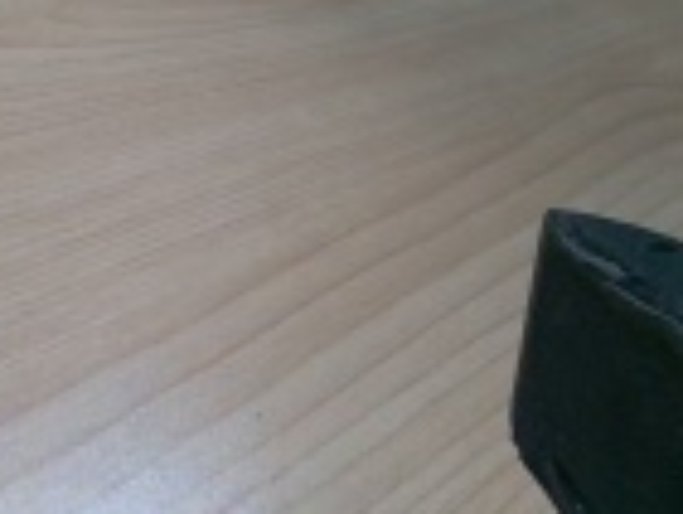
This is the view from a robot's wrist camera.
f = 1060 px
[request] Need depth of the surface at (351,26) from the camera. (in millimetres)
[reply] Around 337 millimetres
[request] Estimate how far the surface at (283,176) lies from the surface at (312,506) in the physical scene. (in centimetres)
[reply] Around 9.8 centimetres
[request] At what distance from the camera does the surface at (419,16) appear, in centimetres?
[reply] Around 35.8 centimetres
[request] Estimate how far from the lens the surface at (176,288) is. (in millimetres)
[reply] Around 228 millimetres
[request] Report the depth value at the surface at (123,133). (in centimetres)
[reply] Around 25.9 centimetres
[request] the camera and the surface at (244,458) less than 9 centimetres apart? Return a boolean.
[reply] False
